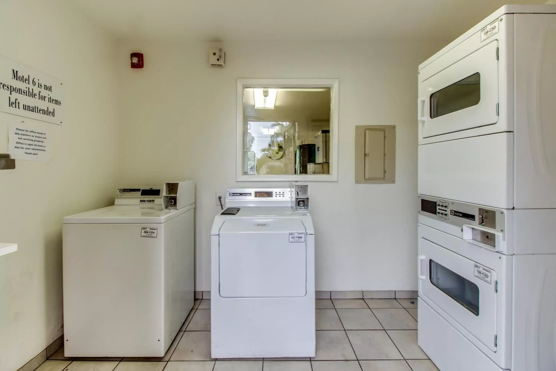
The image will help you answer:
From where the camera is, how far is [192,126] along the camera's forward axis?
2457 millimetres

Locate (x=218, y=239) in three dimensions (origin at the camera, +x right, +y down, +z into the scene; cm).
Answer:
(-39, 35, 161)

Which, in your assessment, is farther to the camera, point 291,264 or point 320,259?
point 320,259

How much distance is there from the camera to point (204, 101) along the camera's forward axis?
2.45m

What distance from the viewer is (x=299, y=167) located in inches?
103

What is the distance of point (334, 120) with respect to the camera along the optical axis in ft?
8.05

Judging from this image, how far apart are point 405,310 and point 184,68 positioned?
3089 mm

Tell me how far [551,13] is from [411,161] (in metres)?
1.47

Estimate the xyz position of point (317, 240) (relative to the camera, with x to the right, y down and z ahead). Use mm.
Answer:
(385, 544, 2473)

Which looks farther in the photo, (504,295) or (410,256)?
(410,256)

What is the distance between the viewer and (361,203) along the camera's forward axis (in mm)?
2490

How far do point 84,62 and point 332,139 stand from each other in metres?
2.22

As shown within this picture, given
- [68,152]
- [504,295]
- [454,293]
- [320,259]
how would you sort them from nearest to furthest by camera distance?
[504,295], [454,293], [68,152], [320,259]

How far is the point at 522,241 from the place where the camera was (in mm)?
1128

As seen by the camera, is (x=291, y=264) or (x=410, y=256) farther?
(x=410, y=256)

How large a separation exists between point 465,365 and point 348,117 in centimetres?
200

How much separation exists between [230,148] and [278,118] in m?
0.62

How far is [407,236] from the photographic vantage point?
2.50 metres

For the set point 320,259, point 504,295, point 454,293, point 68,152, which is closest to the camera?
point 504,295

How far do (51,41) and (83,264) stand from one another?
1.53 m

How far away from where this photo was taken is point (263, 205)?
90.5 inches

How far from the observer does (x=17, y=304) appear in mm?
1479

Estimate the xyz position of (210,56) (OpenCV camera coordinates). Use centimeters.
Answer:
(-64, -122, 236)
